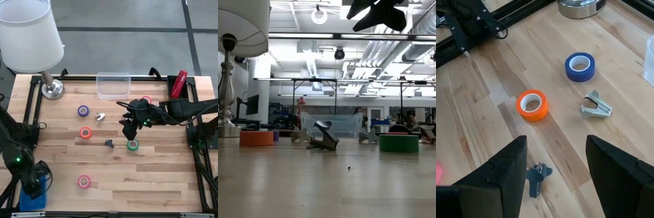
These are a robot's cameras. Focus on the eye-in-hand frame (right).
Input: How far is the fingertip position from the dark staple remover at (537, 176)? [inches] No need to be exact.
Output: 9 in
